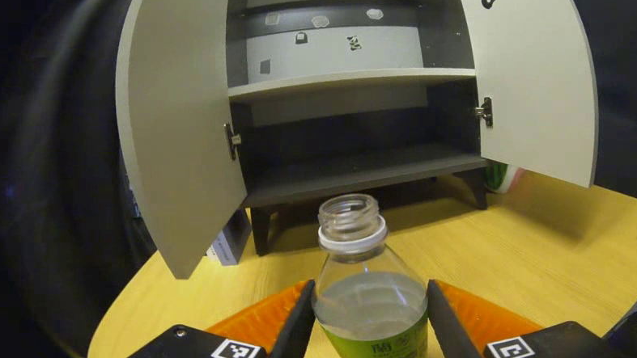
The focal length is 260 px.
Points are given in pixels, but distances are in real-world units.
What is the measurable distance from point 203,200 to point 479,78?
0.49m

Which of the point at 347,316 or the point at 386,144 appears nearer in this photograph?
the point at 347,316

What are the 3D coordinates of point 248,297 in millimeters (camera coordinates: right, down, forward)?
(-116, 203, 349)

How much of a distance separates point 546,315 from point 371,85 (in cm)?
53.2

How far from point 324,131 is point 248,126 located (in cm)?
19.5

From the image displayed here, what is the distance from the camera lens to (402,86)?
1.931ft

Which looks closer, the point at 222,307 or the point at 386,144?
the point at 222,307

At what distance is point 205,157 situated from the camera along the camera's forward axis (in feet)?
0.90

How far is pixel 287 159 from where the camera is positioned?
0.66 meters

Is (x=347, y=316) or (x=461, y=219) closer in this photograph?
(x=347, y=316)

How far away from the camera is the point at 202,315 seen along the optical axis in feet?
1.01

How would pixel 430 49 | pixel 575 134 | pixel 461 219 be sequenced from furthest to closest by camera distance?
pixel 430 49
pixel 461 219
pixel 575 134

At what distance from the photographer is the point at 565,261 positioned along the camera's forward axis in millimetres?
235

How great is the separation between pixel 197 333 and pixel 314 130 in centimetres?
59.4

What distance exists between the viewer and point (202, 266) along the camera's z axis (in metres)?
0.45

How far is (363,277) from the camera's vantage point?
0.12 meters

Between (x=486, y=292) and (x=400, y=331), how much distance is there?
0.24 metres

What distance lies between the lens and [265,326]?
0.321ft

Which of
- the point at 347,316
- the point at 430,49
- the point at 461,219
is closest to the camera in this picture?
the point at 347,316

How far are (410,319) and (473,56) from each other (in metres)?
0.50

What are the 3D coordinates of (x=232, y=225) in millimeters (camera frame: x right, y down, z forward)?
(-170, 100, 480)

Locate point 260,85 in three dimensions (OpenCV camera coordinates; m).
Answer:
(-0.094, -0.160, 0.366)

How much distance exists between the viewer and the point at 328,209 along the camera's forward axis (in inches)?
4.83
